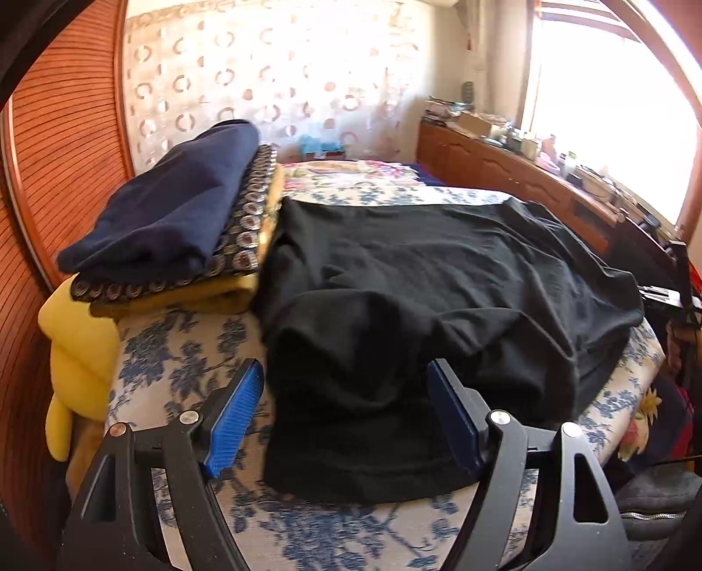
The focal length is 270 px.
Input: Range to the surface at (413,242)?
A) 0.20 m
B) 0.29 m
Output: B)
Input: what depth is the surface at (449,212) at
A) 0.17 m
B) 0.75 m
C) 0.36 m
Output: C)
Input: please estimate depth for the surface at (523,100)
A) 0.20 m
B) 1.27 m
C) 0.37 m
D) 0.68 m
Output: B)
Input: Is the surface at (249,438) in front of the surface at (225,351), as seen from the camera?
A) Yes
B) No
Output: A)
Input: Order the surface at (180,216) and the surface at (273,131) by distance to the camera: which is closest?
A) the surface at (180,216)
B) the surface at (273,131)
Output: A)
